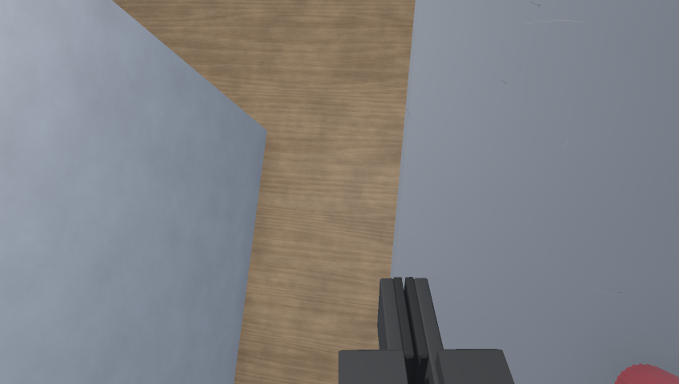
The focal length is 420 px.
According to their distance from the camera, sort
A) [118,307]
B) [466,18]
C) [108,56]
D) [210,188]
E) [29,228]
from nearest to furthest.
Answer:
[466,18], [29,228], [108,56], [118,307], [210,188]

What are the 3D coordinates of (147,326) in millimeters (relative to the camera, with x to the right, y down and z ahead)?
(-281, 197, 615)

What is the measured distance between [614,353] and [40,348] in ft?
1.66

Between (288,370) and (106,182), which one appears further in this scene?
(288,370)

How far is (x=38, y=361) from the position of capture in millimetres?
434

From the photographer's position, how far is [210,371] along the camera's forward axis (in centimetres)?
83.3

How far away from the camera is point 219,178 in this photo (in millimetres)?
802

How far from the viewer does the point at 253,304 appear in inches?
38.46

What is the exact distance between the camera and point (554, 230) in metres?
0.20

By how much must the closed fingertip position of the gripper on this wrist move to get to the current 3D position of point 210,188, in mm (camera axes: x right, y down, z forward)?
(-253, -38, 652)

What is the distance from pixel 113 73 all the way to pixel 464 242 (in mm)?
478

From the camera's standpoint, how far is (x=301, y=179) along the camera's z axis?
999 mm

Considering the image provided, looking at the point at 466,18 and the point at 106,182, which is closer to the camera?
the point at 466,18

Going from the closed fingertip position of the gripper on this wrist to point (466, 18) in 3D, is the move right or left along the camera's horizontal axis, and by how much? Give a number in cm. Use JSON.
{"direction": "right", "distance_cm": 4.8}

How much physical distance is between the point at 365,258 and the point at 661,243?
77.6 cm

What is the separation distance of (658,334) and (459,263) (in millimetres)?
89

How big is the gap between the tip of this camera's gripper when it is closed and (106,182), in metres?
0.49

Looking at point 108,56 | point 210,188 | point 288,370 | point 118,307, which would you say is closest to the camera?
point 108,56

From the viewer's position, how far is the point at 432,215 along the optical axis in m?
0.21

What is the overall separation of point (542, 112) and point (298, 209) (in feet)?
2.67

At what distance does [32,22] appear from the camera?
39.5 centimetres

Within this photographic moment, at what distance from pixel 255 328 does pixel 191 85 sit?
570 millimetres

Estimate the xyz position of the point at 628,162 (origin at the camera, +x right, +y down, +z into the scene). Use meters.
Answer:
(0.135, -0.014, 0.196)

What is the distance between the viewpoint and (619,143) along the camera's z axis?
197 mm

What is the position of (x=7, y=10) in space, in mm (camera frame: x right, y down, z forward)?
(-293, -160, 371)

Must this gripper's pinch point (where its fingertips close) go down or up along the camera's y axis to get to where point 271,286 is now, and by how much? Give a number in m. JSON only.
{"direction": "down", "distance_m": 0.190}
